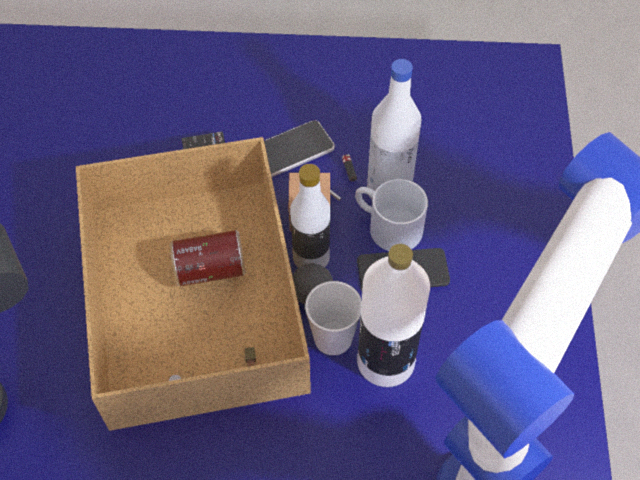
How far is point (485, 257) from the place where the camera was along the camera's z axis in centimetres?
150.0

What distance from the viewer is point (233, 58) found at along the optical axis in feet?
5.701

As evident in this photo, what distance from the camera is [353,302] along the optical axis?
1365 millimetres

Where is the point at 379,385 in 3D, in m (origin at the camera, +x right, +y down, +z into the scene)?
(0.089, 0.219, 1.379)

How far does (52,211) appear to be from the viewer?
1.551 metres

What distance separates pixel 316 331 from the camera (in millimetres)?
1339

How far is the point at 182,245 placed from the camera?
142.4 cm

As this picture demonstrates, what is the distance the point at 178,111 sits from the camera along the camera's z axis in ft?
5.473

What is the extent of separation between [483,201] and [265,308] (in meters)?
0.419

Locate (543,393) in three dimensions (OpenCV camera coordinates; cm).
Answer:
(20.5, 14.1, 84.3)

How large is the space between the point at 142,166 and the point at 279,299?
0.308m

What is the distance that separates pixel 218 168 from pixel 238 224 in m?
0.099

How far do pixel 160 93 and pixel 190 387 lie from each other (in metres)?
0.643

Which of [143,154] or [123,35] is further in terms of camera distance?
[123,35]

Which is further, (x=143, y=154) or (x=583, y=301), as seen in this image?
(x=143, y=154)

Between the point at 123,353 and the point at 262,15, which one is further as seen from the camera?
the point at 262,15

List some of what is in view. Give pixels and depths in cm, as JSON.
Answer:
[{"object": "cup", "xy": [333, 314], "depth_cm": 141.7}, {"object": "can", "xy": [207, 258], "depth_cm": 141.7}]

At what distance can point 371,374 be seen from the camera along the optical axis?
1.360 m
